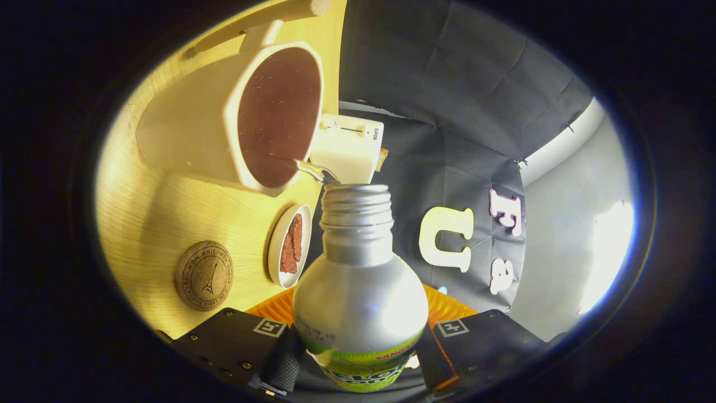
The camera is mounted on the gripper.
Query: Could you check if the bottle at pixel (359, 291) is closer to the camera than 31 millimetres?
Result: No
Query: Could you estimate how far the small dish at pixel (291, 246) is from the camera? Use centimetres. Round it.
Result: About 34 centimetres
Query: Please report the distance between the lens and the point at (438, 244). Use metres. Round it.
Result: About 0.73 metres
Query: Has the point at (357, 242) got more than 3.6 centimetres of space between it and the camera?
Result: Yes
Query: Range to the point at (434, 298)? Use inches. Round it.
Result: About 4 inches
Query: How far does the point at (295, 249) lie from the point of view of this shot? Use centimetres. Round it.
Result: About 36 centimetres
